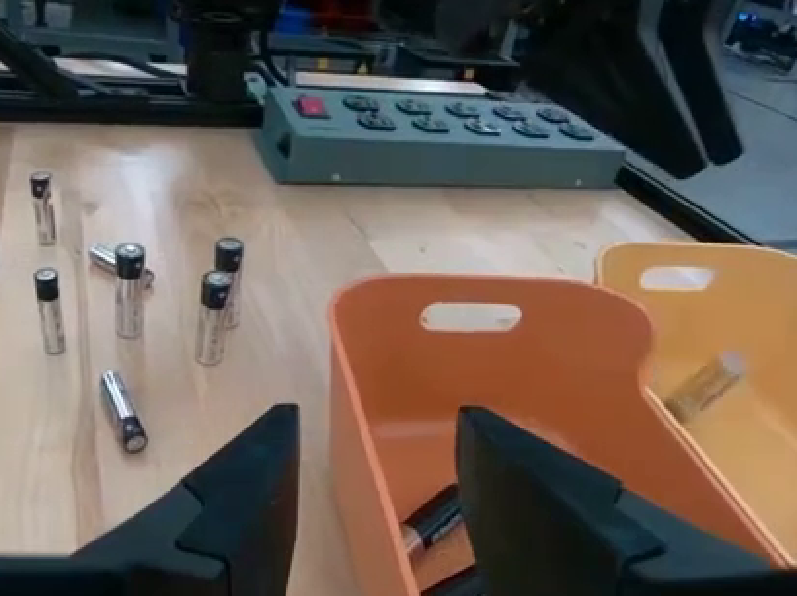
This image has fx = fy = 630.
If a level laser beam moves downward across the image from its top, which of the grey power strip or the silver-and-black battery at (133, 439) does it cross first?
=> the grey power strip
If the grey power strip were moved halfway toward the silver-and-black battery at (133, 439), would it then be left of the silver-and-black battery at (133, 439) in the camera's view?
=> no
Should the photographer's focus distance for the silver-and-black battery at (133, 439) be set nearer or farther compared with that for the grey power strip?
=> nearer
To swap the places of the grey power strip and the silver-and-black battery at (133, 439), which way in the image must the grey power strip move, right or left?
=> left
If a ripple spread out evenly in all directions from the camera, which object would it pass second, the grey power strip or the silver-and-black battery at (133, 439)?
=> the grey power strip
